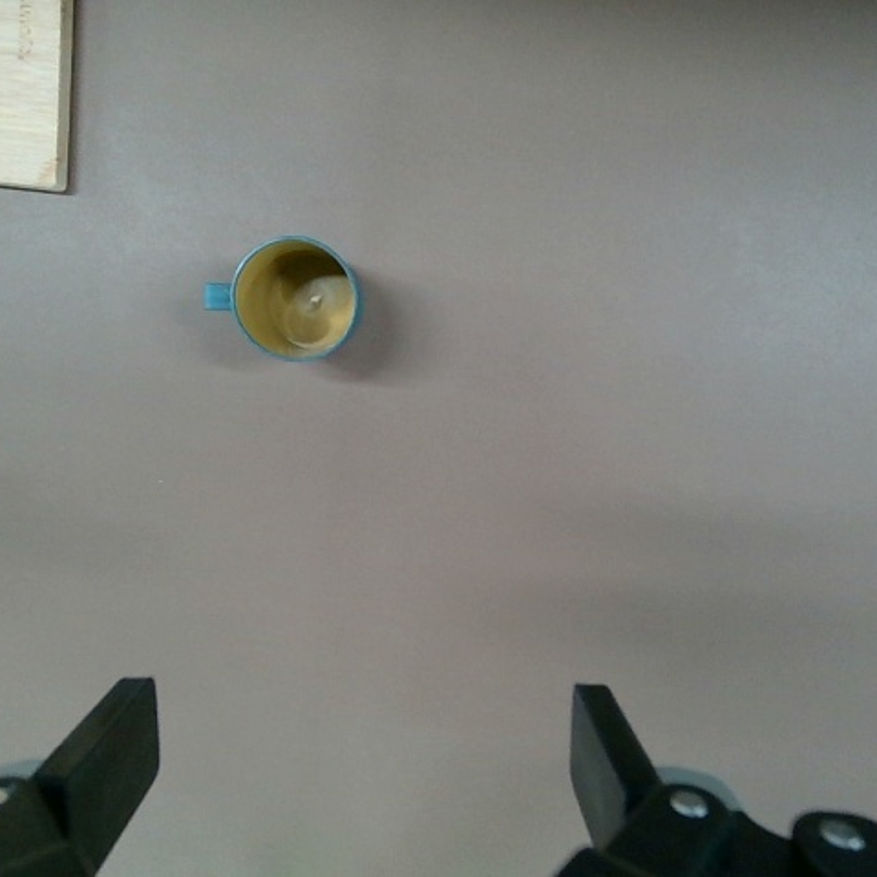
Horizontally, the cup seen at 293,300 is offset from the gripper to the left.
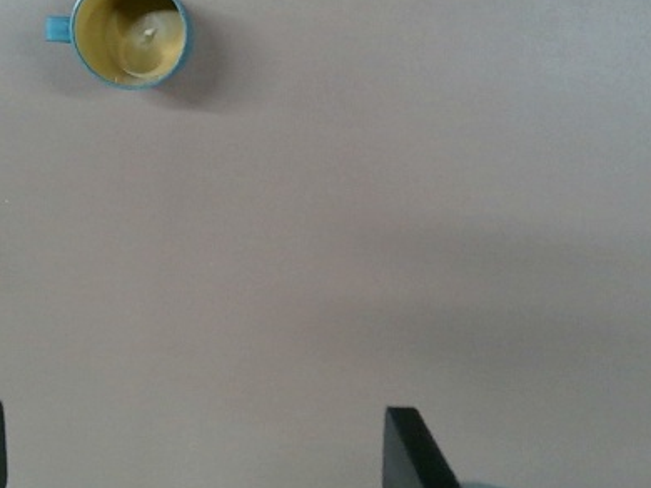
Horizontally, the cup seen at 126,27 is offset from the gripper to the left.
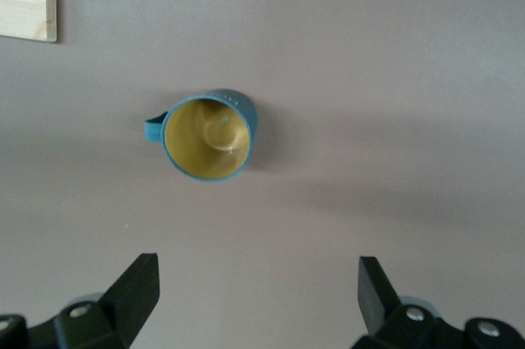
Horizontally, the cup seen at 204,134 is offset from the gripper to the left.
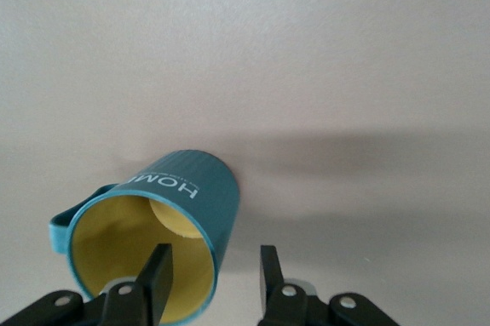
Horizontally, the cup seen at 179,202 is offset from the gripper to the left.
